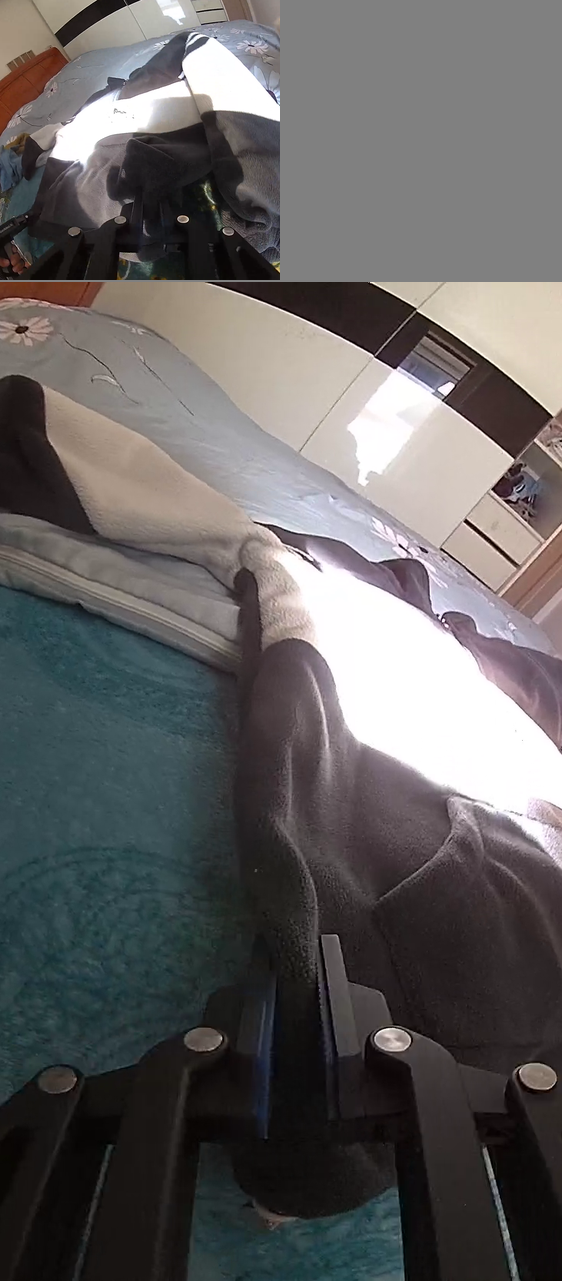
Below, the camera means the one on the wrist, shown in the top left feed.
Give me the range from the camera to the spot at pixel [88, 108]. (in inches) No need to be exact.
15 in

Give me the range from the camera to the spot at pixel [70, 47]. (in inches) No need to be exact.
65 in

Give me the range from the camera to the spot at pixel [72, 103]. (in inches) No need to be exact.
29 in

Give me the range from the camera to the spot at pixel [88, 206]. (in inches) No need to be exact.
7 in

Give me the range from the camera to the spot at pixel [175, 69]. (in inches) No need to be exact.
11 in

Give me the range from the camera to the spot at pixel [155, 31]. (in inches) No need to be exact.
56 in

